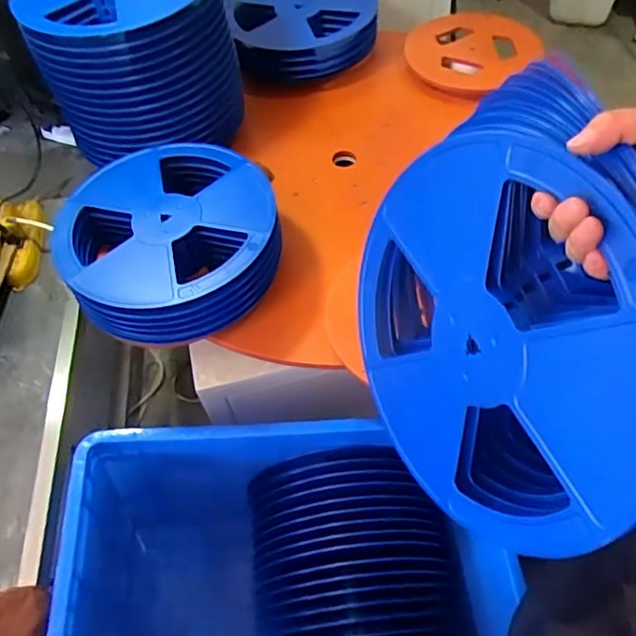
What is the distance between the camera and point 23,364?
922 millimetres

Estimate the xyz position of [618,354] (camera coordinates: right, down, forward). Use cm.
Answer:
(18.6, 2.2, 35.7)

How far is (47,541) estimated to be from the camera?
784 millimetres

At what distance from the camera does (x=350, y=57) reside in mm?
1181

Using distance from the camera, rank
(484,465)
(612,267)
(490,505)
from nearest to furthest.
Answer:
(612,267) < (490,505) < (484,465)

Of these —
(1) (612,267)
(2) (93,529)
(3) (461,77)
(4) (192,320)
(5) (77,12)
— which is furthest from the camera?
(3) (461,77)

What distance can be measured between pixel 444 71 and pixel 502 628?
39.22 inches

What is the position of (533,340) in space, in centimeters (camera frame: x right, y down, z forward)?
(15.2, 1.6, 40.8)

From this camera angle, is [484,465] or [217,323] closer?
[484,465]

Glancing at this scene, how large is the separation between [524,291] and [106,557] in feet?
2.917

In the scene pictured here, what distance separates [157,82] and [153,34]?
8.0 cm

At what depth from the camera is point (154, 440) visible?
0.823m

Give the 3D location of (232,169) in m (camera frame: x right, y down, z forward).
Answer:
(-0.135, -0.235, 0.912)

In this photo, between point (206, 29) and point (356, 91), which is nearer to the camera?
point (206, 29)

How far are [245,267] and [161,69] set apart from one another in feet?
1.285

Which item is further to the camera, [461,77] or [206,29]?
[461,77]

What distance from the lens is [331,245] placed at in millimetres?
959

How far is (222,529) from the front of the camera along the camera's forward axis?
1.106 meters

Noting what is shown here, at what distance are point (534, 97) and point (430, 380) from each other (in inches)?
9.63

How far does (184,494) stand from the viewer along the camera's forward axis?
1008mm

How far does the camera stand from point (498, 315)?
17.00 inches

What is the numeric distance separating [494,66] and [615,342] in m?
0.967

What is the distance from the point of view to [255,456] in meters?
0.899
